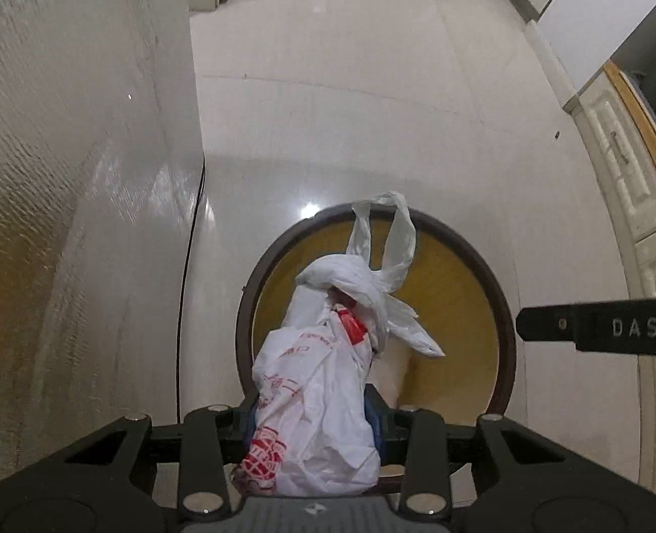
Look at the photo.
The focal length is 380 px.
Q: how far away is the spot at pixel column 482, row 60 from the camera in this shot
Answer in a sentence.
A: In camera coordinates, the spot at pixel column 482, row 60 has a depth of 946 mm.
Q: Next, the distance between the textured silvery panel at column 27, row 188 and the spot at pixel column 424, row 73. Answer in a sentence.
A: The distance of the textured silvery panel at column 27, row 188 from the spot at pixel column 424, row 73 is about 931 mm.
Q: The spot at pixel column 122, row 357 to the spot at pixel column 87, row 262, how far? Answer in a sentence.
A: Going straight from the spot at pixel column 122, row 357 to the spot at pixel column 87, row 262 covers 106 mm.
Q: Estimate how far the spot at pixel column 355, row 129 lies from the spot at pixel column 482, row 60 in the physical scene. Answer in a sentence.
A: distance from the spot at pixel column 482, row 60 to the spot at pixel column 355, row 129 is roughly 586 mm
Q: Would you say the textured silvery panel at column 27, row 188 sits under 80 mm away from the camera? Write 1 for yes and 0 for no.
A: 0
